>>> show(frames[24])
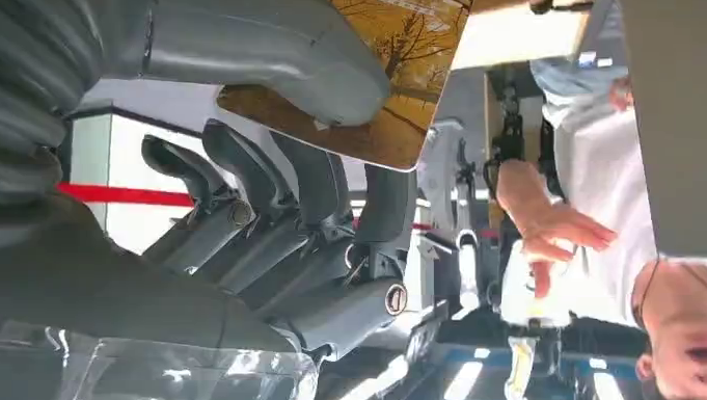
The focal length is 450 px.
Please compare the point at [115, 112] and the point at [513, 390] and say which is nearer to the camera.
point at [513, 390]
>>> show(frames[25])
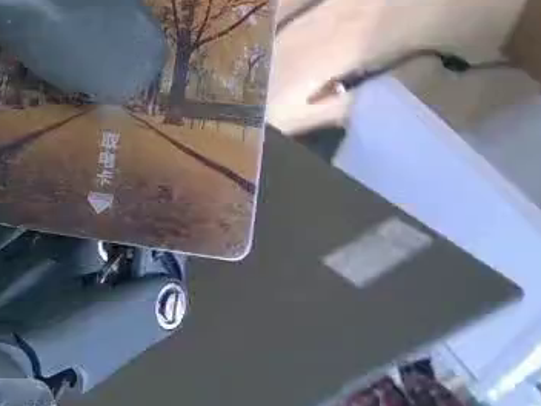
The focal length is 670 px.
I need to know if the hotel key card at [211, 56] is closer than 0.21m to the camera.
Yes
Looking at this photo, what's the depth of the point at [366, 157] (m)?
0.67
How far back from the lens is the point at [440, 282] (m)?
0.40
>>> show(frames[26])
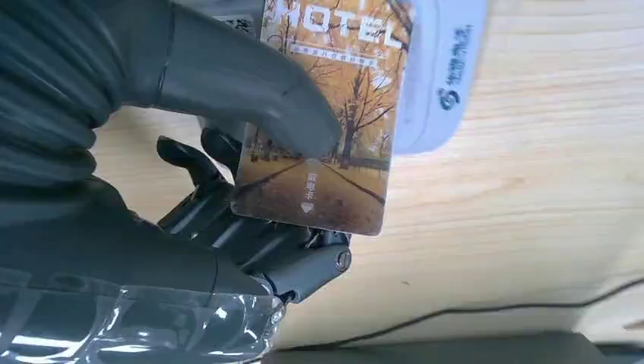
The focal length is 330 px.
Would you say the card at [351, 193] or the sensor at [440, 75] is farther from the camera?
sensor
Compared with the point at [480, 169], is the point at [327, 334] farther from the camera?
Yes
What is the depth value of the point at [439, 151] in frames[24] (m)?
3.38
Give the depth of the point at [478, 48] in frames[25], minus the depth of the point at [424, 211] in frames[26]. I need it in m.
0.49
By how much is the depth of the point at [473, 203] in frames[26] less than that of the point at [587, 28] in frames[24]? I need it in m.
0.22
